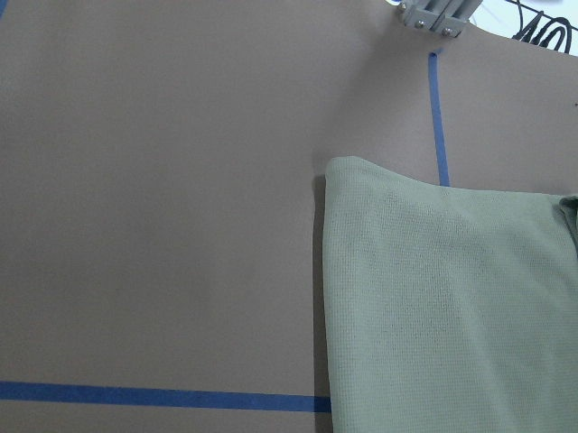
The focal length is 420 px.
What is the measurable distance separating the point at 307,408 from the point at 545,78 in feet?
1.481

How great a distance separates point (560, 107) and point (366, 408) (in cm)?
40.2

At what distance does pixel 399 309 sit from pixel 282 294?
0.310 feet

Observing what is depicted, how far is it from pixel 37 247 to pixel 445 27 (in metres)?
0.440

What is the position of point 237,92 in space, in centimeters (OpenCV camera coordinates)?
(-4.5, -11.1, 36.8)

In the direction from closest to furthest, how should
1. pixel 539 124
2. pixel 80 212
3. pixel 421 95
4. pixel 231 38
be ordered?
pixel 80 212
pixel 231 38
pixel 421 95
pixel 539 124

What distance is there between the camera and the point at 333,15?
0.432 meters

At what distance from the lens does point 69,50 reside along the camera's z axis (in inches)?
13.47

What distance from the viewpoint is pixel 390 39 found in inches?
17.31

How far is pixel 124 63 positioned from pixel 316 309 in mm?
256

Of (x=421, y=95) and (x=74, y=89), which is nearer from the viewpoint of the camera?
(x=74, y=89)

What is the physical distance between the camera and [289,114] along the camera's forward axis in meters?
0.373

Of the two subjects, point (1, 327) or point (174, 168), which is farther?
point (174, 168)

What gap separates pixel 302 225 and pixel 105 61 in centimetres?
21.2

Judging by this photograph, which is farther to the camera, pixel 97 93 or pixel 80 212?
pixel 97 93

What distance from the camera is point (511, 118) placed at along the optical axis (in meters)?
0.443

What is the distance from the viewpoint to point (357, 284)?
1.074 ft

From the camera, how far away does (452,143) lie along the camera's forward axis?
16.09 inches

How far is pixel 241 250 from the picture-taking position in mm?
315

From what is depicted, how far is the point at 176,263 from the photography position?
300 millimetres

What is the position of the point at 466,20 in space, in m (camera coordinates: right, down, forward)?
(0.188, -0.211, 0.444)

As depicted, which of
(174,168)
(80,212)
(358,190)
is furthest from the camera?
(358,190)

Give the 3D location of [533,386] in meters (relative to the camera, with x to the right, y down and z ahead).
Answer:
(0.193, 0.133, 0.331)
